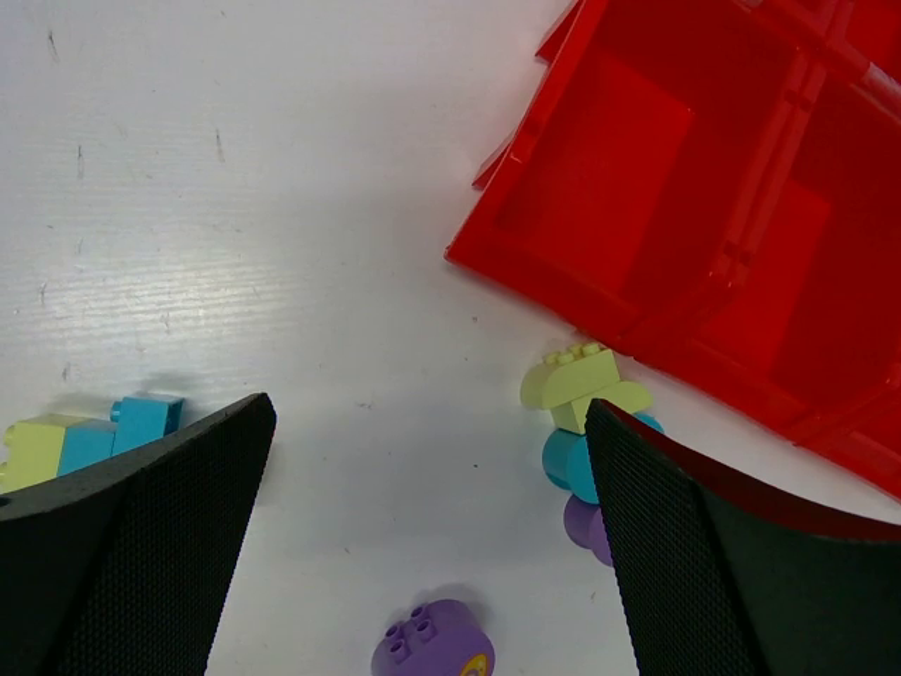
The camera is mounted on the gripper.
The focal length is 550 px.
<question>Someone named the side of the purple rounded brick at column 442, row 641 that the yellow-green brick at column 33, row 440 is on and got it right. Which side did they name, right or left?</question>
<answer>left</answer>
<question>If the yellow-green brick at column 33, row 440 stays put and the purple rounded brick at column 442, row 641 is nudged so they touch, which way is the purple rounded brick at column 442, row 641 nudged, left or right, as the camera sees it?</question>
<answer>left</answer>
